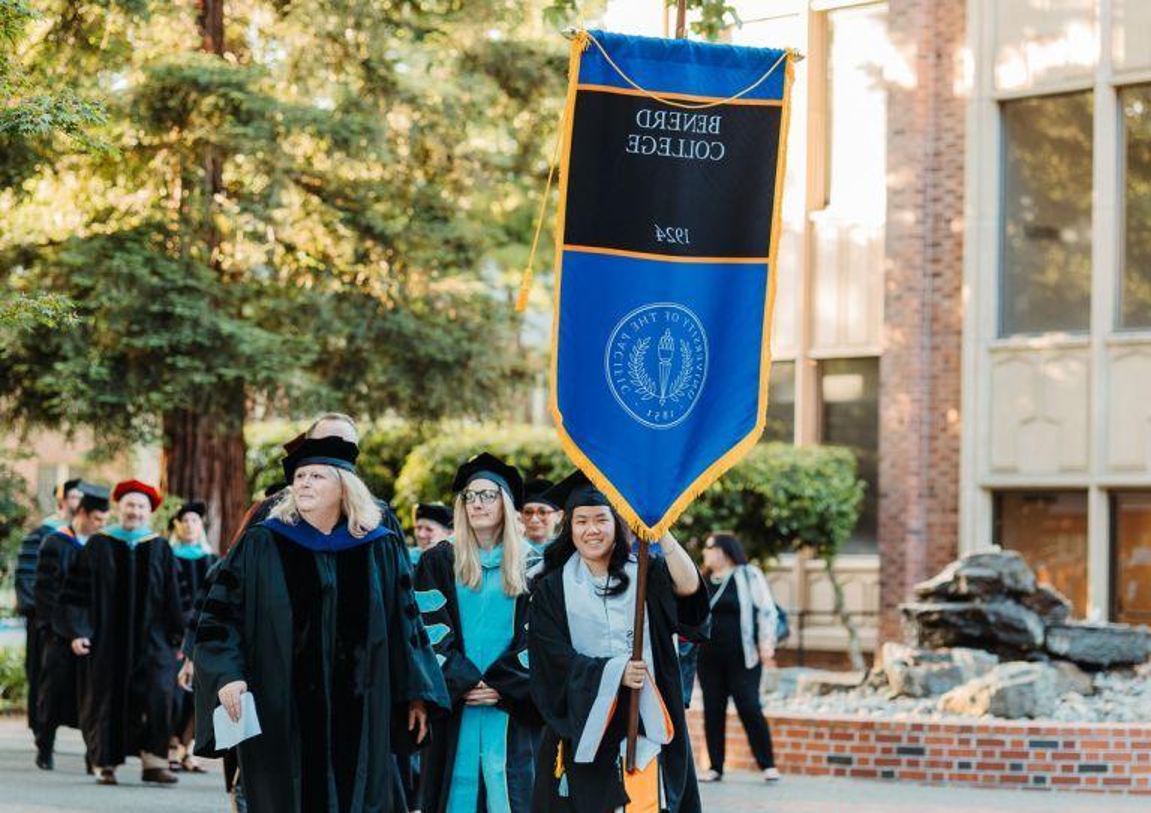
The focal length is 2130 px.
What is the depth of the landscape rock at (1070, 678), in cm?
1654.7
